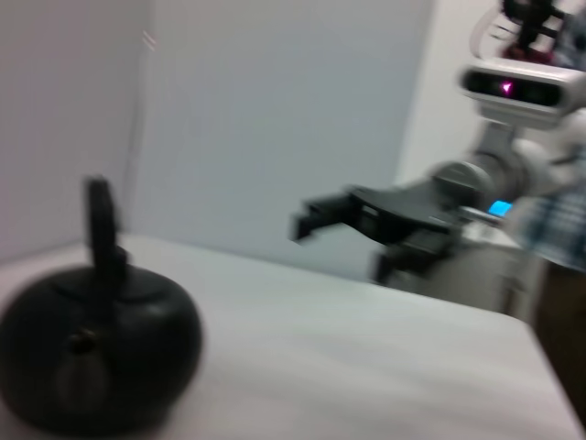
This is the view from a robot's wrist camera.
[request] How much distance lies between the point at 273,169 and the point at 464,357, point to point? Report lengths in cm. Round it.
[reply] 39 cm
[request] Estimate the camera's range to the point at 273,169. Report lengths in cm. Round it.
[reply] 82 cm
[request] Which lies at the greater depth: the point at 193,104 or the point at 464,357?
[reply] the point at 193,104
[request] Report the depth value at the point at 388,361. Report lengths in cm. Round it.
[reply] 53 cm
[request] Say how much deeper the point at 281,347 sits than the point at 418,412. Report lengths in cm. Round it.
[reply] 8 cm
[request] How far is the point at 449,340 from me, looking through this camera? Report lengths in cm. Round it.
[reply] 61 cm
[request] Roughly how far is the point at 281,347 from the point at 193,104 in the actual scene? Report lengths in cm. Round it.
[reply] 45 cm
